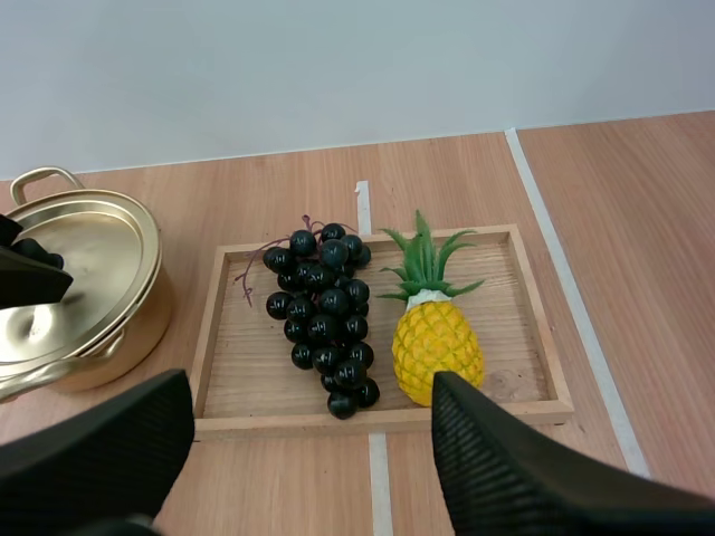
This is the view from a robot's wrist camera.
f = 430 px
Depth to the point at (x=418, y=227), please. Round it. 30 centimetres
Camera distance of the point at (x=577, y=24)? Round it. 38 centimetres
Looking at this photo, would you say the point at (x=514, y=116) is nearer to the camera than the point at (x=391, y=455)? no
Camera distance of the point at (x=80, y=496)? Round it. 7 centimetres
What's the range from the camera to the point at (x=41, y=128)? Round it. 45 centimetres
What's the camera's distance to the point at (x=636, y=462)? Round it. 28 centimetres
Find the real distance, not the image one, between the point at (x=391, y=455) and the point at (x=41, y=128). Round it. 48 centimetres
How far do you reckon the point at (x=636, y=462) is from the point at (x=514, y=116)? Round it. 34 centimetres
